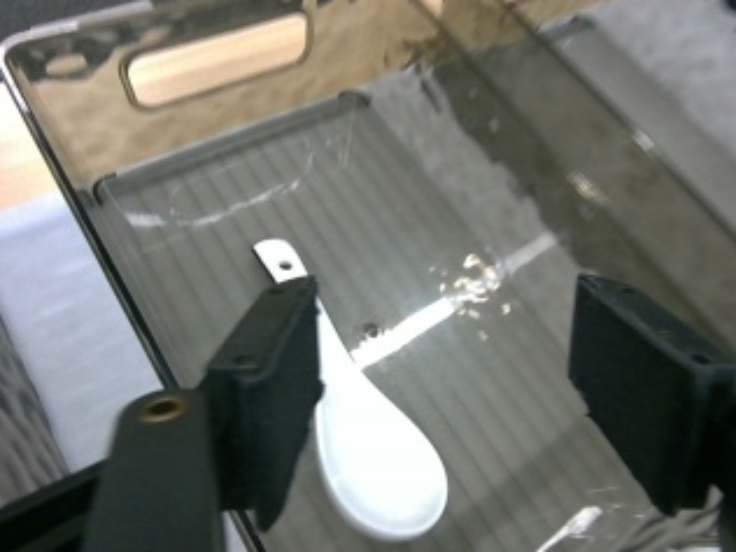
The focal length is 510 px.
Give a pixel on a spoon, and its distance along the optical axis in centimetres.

(378, 453), 18.5 cm

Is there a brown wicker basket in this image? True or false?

false

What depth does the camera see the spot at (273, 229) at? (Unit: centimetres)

24.2 cm

